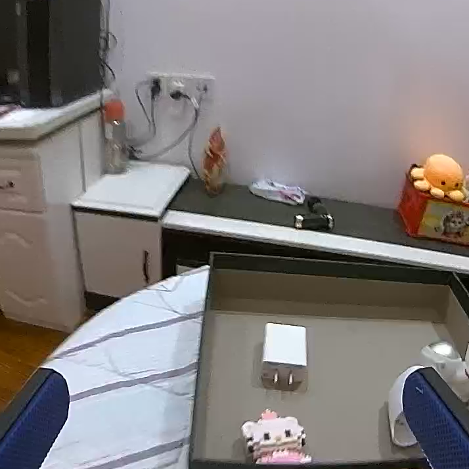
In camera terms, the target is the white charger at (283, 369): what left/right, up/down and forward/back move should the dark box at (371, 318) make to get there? Left: 10.9 cm, then down: 2.7 cm, then back: 8.7 cm.
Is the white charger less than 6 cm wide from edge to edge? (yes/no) Yes.
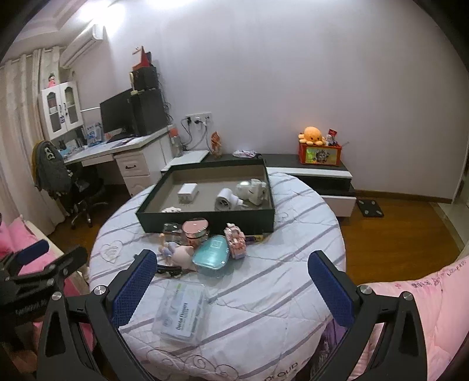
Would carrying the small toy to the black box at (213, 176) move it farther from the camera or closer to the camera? Farther.
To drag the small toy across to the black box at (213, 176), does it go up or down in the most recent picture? Up.
